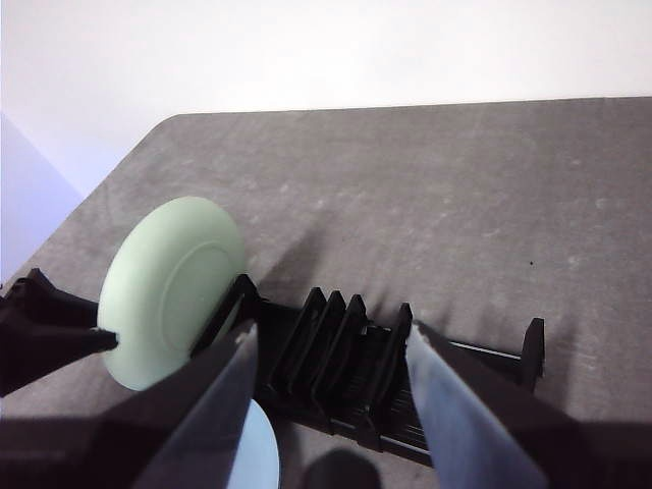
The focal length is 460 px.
Say the depth of the surface at column 548, row 44. Answer in cm. Reply in plain English. The estimated depth of the surface at column 548, row 44 from the camera is 59.9 centimeters.
Say the depth of the surface at column 181, row 309. Answer in cm. Reply in plain English. The estimated depth of the surface at column 181, row 309 from the camera is 42.9 centimeters.
Say the depth of the surface at column 343, row 187. Answer in cm. Reply in plain English. The estimated depth of the surface at column 343, row 187 from the camera is 66.8 centimeters.
Say the depth of the surface at column 318, row 406. Answer in cm. Reply in plain English. The estimated depth of the surface at column 318, row 406 from the camera is 40.0 centimeters.
Say the depth of the surface at column 38, row 219. Answer in cm. Reply in plain English. The estimated depth of the surface at column 38, row 219 from the camera is 133.9 centimeters.
Say the depth of the surface at column 390, row 137. Answer in cm. Reply in plain English. The estimated depth of the surface at column 390, row 137 from the camera is 71.3 centimeters.
Along the viewing direction, how far away is the surface at column 38, row 276 (cm)? Reply in plain English. Measured from the camera, the surface at column 38, row 276 is 39.9 centimeters away.
